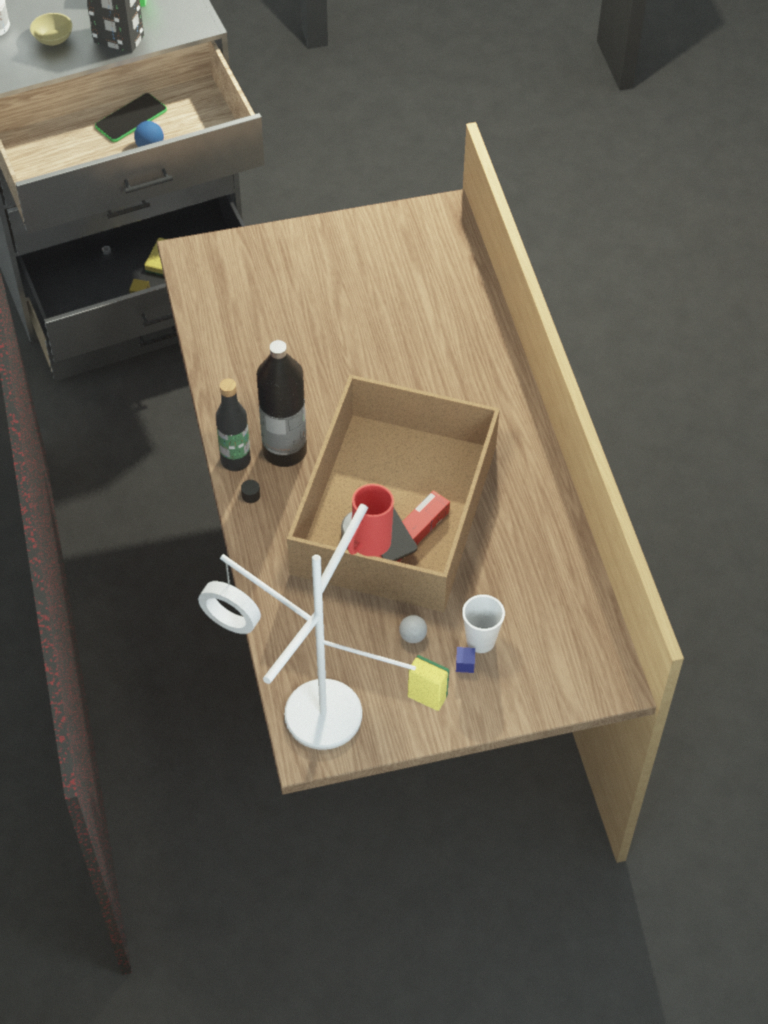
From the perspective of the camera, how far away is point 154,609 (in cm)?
406.0

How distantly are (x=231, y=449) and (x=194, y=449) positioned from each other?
0.93 metres

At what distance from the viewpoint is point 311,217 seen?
3.86 metres

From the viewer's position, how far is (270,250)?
380.2cm

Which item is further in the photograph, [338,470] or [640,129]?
[640,129]

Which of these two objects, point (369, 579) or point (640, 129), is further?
point (640, 129)

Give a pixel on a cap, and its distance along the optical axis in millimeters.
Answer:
(250,491), 3406 millimeters

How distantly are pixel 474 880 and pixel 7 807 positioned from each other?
100.0 cm

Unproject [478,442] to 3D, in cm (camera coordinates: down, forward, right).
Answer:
(-13.7, 350.1, 18.6)

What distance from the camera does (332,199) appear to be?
4804 millimetres

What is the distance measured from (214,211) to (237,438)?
1318 mm

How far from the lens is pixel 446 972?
11.733 ft

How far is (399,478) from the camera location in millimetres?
3457

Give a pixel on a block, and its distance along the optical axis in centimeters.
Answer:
(465, 660), 319.1 centimeters

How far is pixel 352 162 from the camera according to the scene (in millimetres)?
4885

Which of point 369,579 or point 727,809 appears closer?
point 369,579

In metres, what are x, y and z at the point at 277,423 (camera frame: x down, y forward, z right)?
(-0.167, 3.361, -0.201)

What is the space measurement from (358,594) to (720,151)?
220.6 cm

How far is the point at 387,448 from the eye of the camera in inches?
137.75
